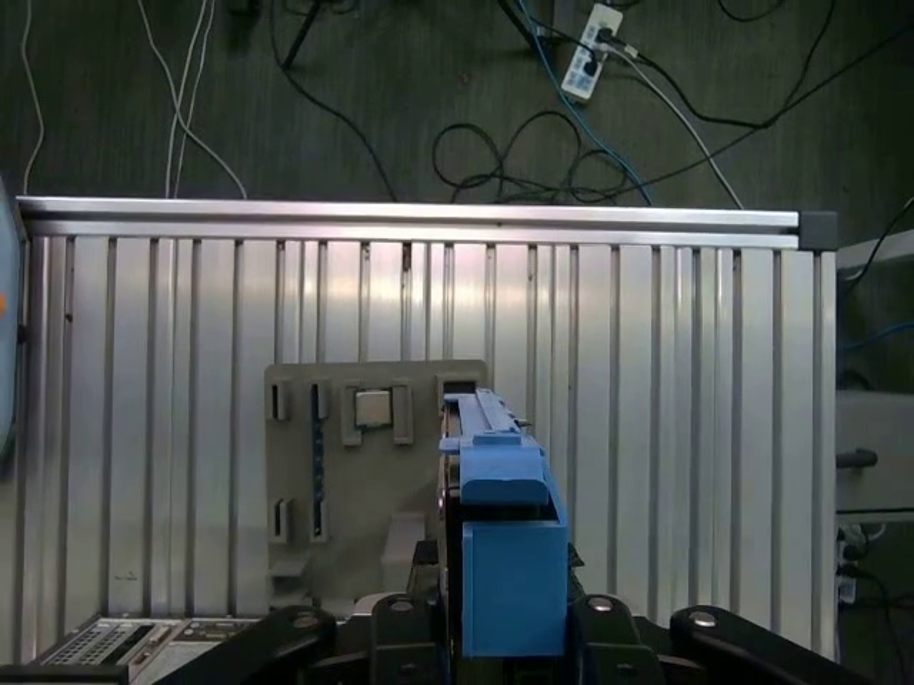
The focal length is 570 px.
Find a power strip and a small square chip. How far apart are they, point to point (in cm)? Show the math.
Power strip: pixel (590, 50), depth ≈ 137.4 cm
Small square chip: pixel (374, 408), depth ≈ 52.0 cm
Gap in the image plane ≈ 88.3 cm
Depth gap = 137.4 − 52.0 = 85.4 cm
Total distance = √(gap in the image plane² + depth gap²) = √(88.3² + 85.4²) = 122.8 cm
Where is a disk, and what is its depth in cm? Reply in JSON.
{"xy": [507, 548], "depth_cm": 11.2}
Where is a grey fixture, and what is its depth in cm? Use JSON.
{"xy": [330, 430], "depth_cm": 52.3}
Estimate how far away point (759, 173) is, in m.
1.411
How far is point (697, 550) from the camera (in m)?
0.541
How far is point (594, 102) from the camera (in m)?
1.400
